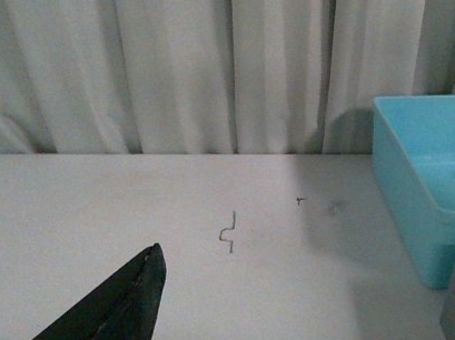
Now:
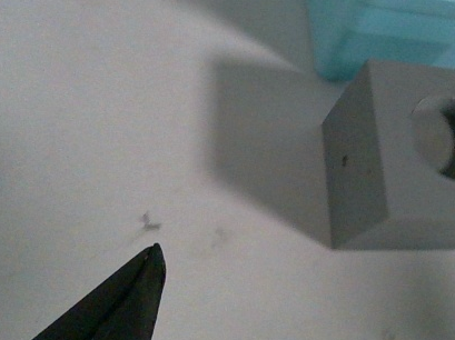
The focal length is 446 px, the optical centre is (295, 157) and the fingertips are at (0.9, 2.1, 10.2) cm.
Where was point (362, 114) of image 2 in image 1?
out of view
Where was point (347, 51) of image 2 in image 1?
[441, 261]
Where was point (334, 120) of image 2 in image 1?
[447, 313]
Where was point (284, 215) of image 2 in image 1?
out of view
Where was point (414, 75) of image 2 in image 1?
out of view
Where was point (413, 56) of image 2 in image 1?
out of view
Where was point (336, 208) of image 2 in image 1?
out of view
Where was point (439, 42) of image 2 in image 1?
out of view
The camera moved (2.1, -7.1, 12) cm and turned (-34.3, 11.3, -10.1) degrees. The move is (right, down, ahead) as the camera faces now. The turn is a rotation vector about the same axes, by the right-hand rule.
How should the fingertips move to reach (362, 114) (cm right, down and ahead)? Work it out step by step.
Same point in image 1: out of view, so can't triangulate
Depth: about 24.7 cm
Right of the camera = (x - centre x) * depth / focal length = (362 - 295) * 24.7 / 446 = 3.7 cm
Down from the camera = (y - centre y) * depth / focal length = (114 - 157) * 24.7 / 446 = -2.4 cm
Offset = (right, down, depth) - fingertips = (3.7, -2.4, 24.7) - (0.9, 2.1, 10.2) = (2.8, -4.5, 14.5) cm
If I closed now, would that point be between the fingertips? no
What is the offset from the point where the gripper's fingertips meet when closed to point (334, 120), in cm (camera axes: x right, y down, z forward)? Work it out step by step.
Same point in image 1: (447, 313)
Lens distortion: small
With the camera's turn undone = (447, 313) rotated by (34.3, -11.3, 10.1) degrees = (344, 52)
Shift in y = 52 - 120 = -68 px
Pixels from centre = 52 - 157 = -105 px
Depth = (focal length * move down - pixels from centre * move ahead) / shift = (446 * (-7.1) - (-105) * 12) / (-68) = (-3166.6 - (-1260)) / (-68) = -1906.6 / (-68) = 28.0 cm
Right of the camera = (x - centre x) * depth / focal length = (334 - 295) * 28.0 / 446 = 2.4 cm
Down from the camera = (y - centre y) * depth / focal length = (120 - 157) * 28.0 / 446 = -2.3 cm
Offset = (right, down, depth) - fingertips = (2.4, -2.3, 28.0) - (0.9, 2.1, 10.2) = (1.5, -4.4, 17.8) cm
If I closed now, would that point be between the fingertips? no
